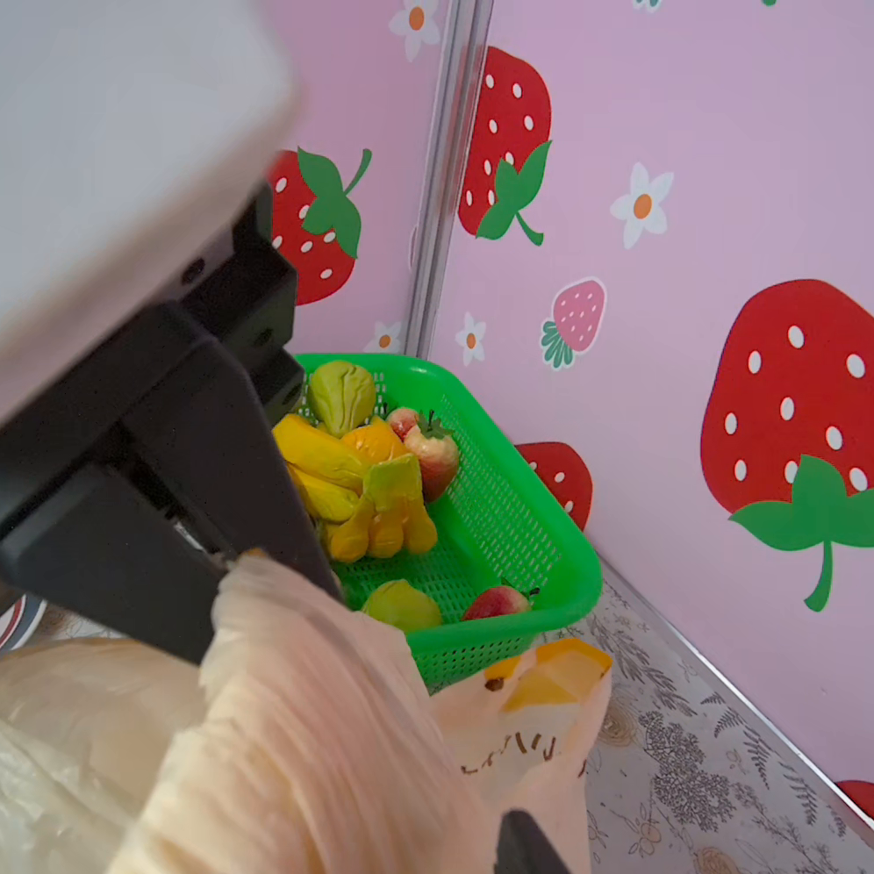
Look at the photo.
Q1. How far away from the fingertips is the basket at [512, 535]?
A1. 438 millimeters

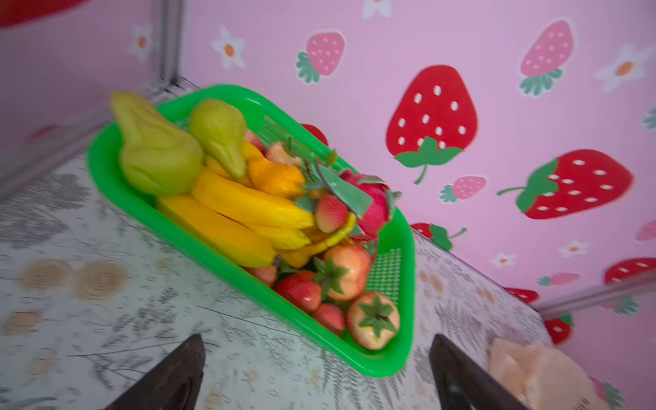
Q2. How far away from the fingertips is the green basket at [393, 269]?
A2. 283 millimeters

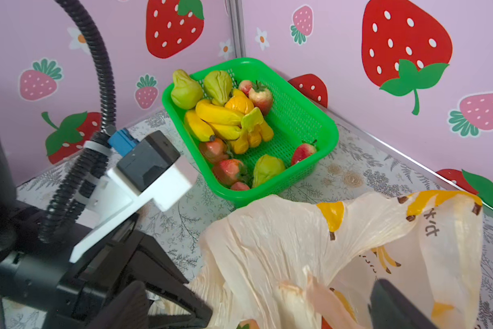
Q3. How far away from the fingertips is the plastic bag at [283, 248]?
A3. 157 millimeters

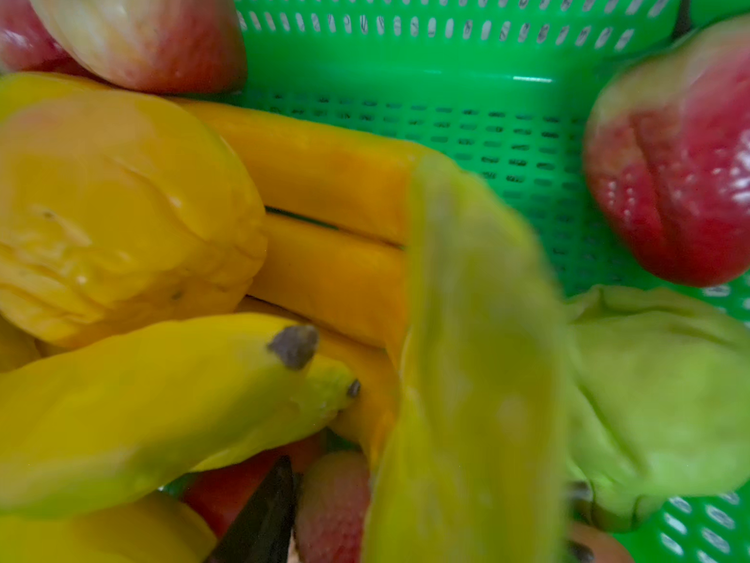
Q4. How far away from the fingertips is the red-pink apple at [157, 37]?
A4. 140 millimeters

